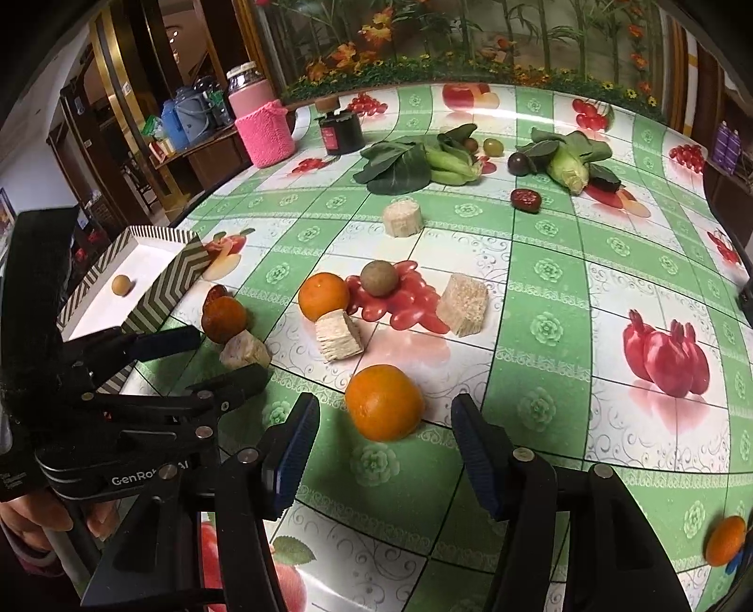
Tell me how wide the orange at (382, 400) is. A rough figure will do. Tell me briefly.
Around 29 millimetres, I'd say.

need width of the small round tan-brown fruit at (380, 279)
A rough figure will do. Tell me briefly.
Something like 21 millimetres.

Which is at less depth: the small round tan-brown fruit at (380, 279) or the orange at (382, 400)? Tell me briefly.
The orange sits closer.

